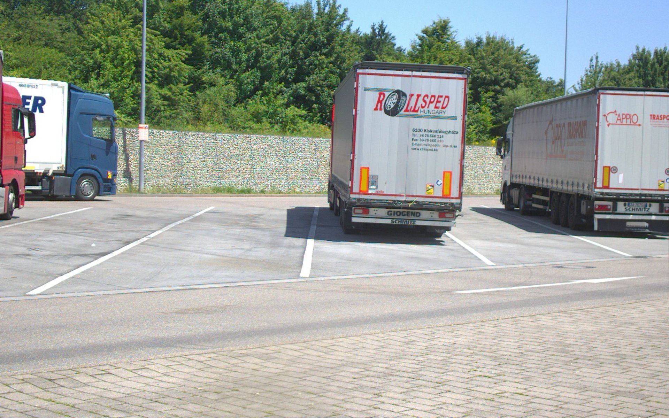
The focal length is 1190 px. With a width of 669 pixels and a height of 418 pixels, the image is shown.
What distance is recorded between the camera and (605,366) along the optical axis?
9261 mm

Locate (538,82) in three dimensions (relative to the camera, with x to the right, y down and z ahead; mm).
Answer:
(12512, -7417, 72618)

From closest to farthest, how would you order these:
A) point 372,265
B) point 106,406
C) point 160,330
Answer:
point 106,406, point 160,330, point 372,265

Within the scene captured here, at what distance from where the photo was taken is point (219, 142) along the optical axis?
51.6 meters

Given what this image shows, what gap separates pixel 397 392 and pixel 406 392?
6 centimetres

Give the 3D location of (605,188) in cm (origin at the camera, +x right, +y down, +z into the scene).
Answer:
(724, -44, 3163)

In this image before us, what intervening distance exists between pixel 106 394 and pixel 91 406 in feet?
1.45

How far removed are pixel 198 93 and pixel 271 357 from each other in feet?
149

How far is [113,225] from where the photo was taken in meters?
28.4

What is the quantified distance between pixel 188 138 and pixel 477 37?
28.6 m

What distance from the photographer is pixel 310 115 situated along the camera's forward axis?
57.8m

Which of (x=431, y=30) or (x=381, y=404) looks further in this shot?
(x=431, y=30)

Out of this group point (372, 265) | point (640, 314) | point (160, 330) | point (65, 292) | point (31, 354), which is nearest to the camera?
point (31, 354)

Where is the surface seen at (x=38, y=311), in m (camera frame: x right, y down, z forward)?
(-3.32, 1.20, 13.51)

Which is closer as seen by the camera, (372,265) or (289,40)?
(372,265)

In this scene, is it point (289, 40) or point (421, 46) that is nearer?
point (289, 40)

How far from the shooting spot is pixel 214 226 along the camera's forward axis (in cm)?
2961

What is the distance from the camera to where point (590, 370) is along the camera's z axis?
9130 mm

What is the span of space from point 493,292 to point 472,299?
49.3 inches

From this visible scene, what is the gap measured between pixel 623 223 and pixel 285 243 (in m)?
11.2

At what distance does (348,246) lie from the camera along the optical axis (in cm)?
2559

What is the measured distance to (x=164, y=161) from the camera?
1942 inches

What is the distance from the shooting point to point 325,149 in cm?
5605
